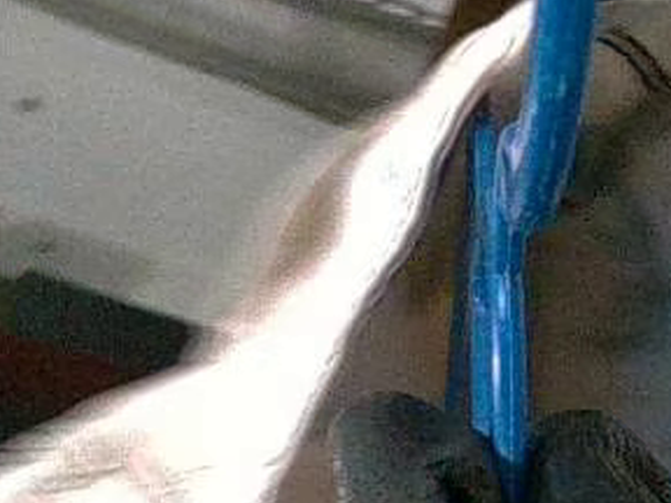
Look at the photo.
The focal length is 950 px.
Can you tell how far the surface at (585,22) is from the camera?
Answer:
7.9 cm
what is distance between the surface at (551,157) and the surface at (390,427)
Answer:
2.9 cm
Is the surface at (551,157) less than 4.8 cm away from where the picture was taken? (Y/N)
Answer:
N
Depth reading at the surface at (548,87)?
Answer:
8.3 cm
